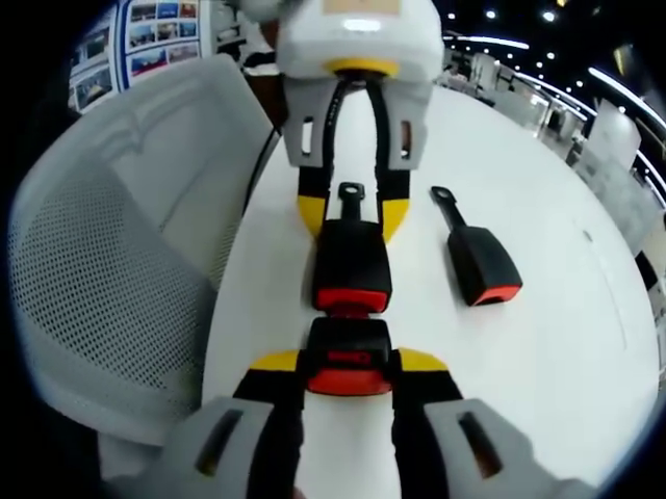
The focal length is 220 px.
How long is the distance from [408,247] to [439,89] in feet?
4.91

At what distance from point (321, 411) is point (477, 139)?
599 mm

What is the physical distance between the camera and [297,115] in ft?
0.38

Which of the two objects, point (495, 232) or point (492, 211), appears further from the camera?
point (492, 211)

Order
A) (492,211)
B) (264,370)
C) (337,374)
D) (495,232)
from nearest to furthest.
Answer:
(264,370) → (337,374) → (495,232) → (492,211)

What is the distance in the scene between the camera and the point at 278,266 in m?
0.17

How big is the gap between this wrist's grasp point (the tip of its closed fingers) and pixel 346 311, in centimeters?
2.8

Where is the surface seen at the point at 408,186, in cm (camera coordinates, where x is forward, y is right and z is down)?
(14.8, 5.0, -4.9)

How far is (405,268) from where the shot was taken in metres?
0.17

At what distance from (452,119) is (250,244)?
0.66 meters

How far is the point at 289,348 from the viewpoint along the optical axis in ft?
0.44

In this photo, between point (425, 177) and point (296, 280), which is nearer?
point (296, 280)

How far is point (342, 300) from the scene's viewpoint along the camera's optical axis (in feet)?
0.44

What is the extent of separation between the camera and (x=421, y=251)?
7.36 inches

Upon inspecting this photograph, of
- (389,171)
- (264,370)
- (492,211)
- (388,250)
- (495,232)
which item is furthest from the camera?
(492,211)

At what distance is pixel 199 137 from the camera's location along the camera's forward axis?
0.18 m

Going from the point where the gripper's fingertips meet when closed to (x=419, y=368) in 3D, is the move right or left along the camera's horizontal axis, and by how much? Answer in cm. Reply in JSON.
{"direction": "right", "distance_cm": 3.2}

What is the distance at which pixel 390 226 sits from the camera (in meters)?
0.17

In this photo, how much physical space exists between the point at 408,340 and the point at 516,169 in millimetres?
465

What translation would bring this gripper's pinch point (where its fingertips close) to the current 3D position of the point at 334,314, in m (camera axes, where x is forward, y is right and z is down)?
(0.009, -0.007, -0.024)

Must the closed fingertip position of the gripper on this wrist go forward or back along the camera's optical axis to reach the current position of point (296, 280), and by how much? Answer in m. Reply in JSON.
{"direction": "forward", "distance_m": 0.040}

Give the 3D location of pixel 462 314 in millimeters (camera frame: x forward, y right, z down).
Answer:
(149, 97, 47)

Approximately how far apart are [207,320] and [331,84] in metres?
0.20

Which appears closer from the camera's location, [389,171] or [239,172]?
[389,171]

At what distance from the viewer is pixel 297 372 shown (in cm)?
8.2

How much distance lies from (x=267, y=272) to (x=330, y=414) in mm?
114

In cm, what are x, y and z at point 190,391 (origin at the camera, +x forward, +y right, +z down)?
(11.1, -10.9, 10.1)
